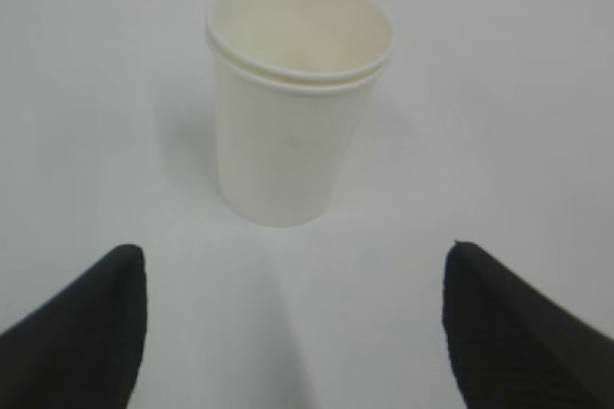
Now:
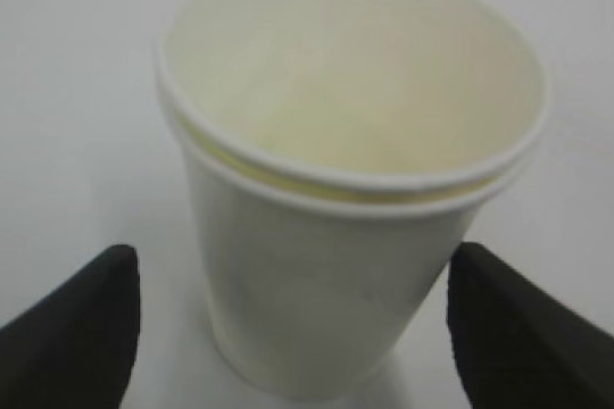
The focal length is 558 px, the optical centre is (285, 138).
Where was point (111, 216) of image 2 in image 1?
[164, 122]
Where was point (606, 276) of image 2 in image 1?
[474, 192]
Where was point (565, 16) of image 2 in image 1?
[512, 34]
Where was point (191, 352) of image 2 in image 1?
[206, 195]
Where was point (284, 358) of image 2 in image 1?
[257, 189]
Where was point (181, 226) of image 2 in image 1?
[206, 133]
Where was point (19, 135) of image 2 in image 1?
[108, 70]
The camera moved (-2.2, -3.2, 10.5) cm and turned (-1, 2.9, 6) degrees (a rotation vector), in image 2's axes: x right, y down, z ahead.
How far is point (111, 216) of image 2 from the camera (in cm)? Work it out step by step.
Match in image 1: (164, 122)
Lens distortion: small
Without the rotation = (164, 122) rotated by (1, -2.9, -6) degrees = (133, 126)
Disparity in y = 126 - 216 = -90 px
Pixels from centre = 126 - 138 = -12 px
Depth = (focal length * move down - pixels from centre * move ahead) / disparity = (558 * (-3.2) - (-12) * 10.5) / (-90) = (-1785.6 - (-126)) / (-90) = -1659.6 / (-90) = 18.4 cm
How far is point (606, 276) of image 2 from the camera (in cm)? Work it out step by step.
Match in image 1: (474, 192)
Lens distortion: small
Without the rotation = (474, 192) rotated by (1, -2.9, -6) degrees = (447, 163)
Disparity in x = 447 - 606 = -159 px
Pixels from centre = 447 - 285 = 162 px
Depth = (focal length * move right - pixels from centre * move ahead) / disparity = (558 * (-2.2) - 162 * 10.5) / (-159) = (-1227.6 - 1701) / (-159) = -2928.6 / (-159) = 18.4 cm
